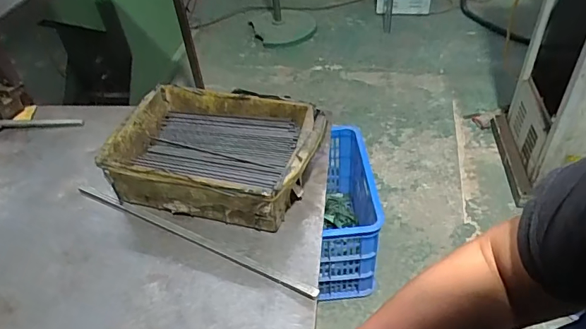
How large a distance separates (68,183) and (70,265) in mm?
153

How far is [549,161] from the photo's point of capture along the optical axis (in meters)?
1.277

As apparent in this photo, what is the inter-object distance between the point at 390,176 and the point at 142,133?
1.112 m

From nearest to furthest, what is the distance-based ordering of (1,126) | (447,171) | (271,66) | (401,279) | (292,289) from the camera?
(292,289) < (1,126) < (401,279) < (447,171) < (271,66)

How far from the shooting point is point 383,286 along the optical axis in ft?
4.217

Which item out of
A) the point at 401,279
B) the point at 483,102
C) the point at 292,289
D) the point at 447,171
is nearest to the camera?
the point at 292,289

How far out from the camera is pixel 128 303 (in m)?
0.483

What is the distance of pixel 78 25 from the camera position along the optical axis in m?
1.898

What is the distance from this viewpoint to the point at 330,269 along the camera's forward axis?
3.825 feet

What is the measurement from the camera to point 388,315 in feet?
1.122

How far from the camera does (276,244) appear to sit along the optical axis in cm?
53.1

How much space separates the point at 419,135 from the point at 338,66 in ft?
2.231

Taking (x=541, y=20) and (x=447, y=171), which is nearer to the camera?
(x=541, y=20)

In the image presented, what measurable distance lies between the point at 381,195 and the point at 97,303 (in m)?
1.148

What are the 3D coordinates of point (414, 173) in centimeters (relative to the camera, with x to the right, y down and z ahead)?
(43.0, 3.1, 158.3)

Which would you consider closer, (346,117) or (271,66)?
(346,117)

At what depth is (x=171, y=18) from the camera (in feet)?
6.878

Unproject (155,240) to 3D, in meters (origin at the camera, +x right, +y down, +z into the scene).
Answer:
(-0.167, 0.092, 0.543)

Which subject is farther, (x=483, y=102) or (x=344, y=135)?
(x=483, y=102)

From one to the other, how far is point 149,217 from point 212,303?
15.7 cm

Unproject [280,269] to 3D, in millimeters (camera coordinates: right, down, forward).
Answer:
(-14, 118, 502)

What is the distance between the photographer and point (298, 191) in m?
0.572

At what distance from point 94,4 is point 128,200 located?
5.176ft
